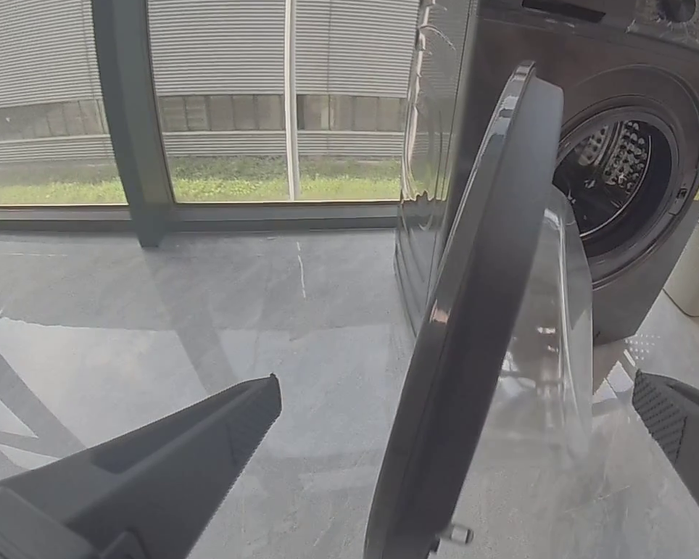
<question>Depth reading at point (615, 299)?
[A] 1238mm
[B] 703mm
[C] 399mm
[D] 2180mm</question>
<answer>B</answer>
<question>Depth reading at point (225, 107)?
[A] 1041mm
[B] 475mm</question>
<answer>A</answer>
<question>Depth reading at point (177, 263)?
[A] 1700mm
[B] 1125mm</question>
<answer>B</answer>
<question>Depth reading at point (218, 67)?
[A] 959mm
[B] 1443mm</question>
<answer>A</answer>
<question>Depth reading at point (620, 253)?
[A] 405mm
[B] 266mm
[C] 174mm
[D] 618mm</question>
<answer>D</answer>
